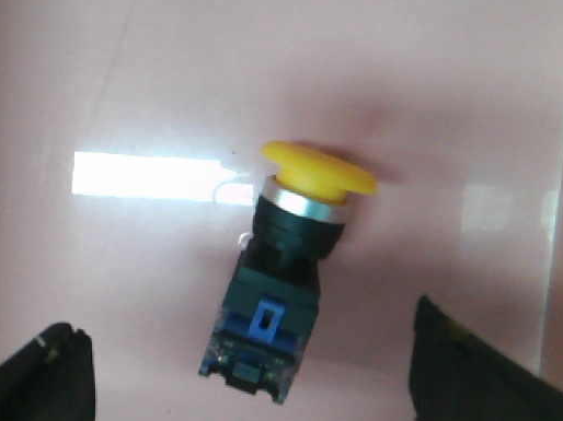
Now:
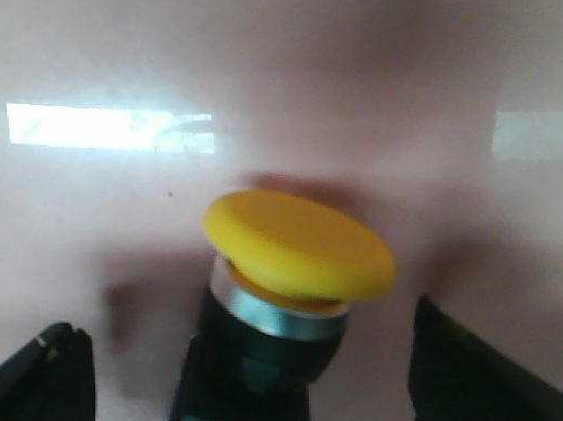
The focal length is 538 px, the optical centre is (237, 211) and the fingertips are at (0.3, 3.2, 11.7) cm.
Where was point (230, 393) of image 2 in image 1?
[270, 260]
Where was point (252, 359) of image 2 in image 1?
[286, 232]
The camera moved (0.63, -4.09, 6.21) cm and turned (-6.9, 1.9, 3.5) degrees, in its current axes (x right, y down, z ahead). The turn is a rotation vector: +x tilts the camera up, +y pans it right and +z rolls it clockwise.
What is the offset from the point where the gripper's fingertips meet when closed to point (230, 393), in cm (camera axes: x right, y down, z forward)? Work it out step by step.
Match in image 1: (270, 260)
Lens distortion: small
With the camera's turn undone = (270, 260) rotated by (6.9, -1.9, -3.5) degrees = (253, 194)
Parallax in y = 194 − 393 = -199 px
Pixels from centre = 194 − 211 = -17 px
Depth = (focal length × move down − pixels from centre × move ahead) ÷ parallax = (538 × (-4.09) − (-17) × 6.21) ÷ (-199) = (-2200.42 − (-105.57)) ÷ (-199) = -2094.85 ÷ (-199) = 10.5 cm
Right of the camera = (x − centre x) × depth ÷ focal length = (230 − 237) × 10.5 ÷ 538 = -0.1 cm
Down from the camera = (y − centre y) × depth ÷ focal length = (393 − 211) × 10.5 ÷ 538 = 3.6 cm
Offset = (right, down, depth) − fingertips = (-0.1, 3.6, 10.5) − (0.3, 3.2, 11.7) = (-0.4, 0.4, -1.2) cm
Between the fingers? yes
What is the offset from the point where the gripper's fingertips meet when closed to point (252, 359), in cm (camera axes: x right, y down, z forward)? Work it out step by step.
Match in image 1: (286, 232)
Lens distortion: small
With the camera's turn undone = (286, 232) rotated by (6.9, -1.9, -3.5) degrees = (267, 165)
Parallax in y = 165 − 359 = -194 px
Pixels from centre = 165 − 211 = -46 px
Depth = (focal length × move down − pixels from centre × move ahead) ÷ parallax = (538 × (-4.09) − (-46) × 6.21) ÷ (-194) = (-2200.42 − (-285.66)) ÷ (-194) = -1914.76 ÷ (-194) = 9.9 cm
Right of the camera = (x − centre x) × depth ÷ focal length = (252 − 237) × 9.9 ÷ 538 = 0.3 cm
Down from the camera = (y − centre y) × depth ÷ focal length = (359 − 211) × 9.9 ÷ 538 = 2.7 cm
Offset = (right, down, depth) − fingertips = (0.3, 2.7, 9.9) − (0.3, 3.2, 11.7) = (0.0, -0.5, -1.8) cm
Between the fingers? maybe
